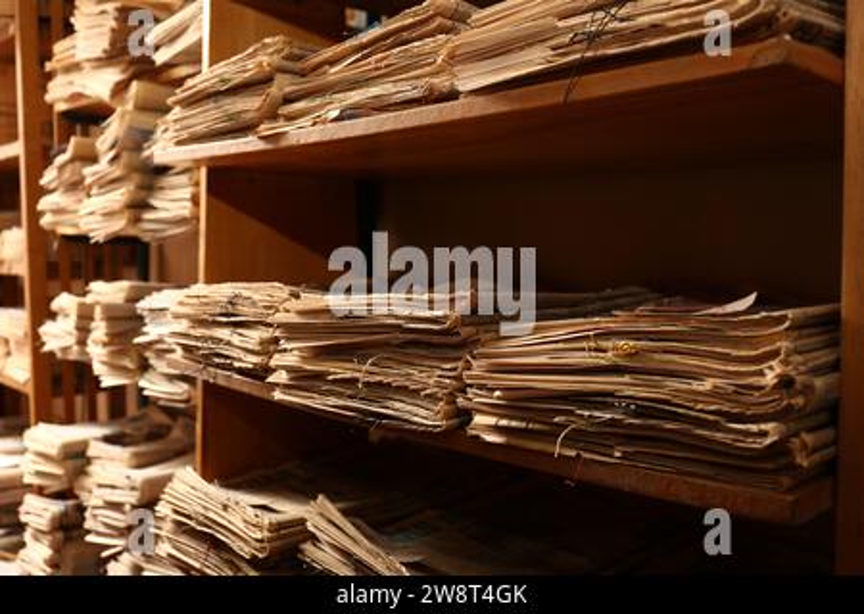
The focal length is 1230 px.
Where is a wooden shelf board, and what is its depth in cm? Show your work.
Pixel: (584, 125)
Opposite edges: (158, 160), (838, 96)
Apparent span = sqrt((838 - 158)^2 + (160 - 96)^2) = 683 px
True span ≈ 80.5 cm
Depth = focal length * true span / apparent span = 1230 * 80.5 / 683 = 145.0 cm
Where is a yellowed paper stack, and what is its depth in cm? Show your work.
Pixel: (66, 187)
Opposite edges: (54, 231), (81, 137)
Apparent span = sqrt((81 - 54)^2 + (231 - 137)^2) = 98 px
True span ≈ 20.3 cm
Depth = focal length * true span / apparent span = 1230 * 20.3 / 98 = 254.8 cm
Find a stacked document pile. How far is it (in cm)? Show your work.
Pixel: (669, 388)
Opposite edges: (469, 388), (838, 392)
Apparent span = sqrt((838 - 469)^2 + (392 - 388)^2) = 369 px
True span ≈ 38.2 cm
Depth = focal length * true span / apparent span = 1230 * 38.2 / 369 = 127.3 cm
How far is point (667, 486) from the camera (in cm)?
127.3
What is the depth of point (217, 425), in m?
1.99
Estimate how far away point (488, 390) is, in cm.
142.5
